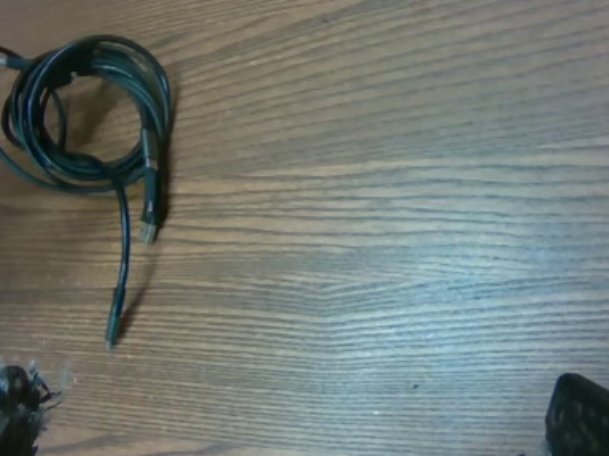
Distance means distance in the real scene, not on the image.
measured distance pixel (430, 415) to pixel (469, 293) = 0.066 m
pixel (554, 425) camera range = 0.096 m
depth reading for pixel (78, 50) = 0.333 m
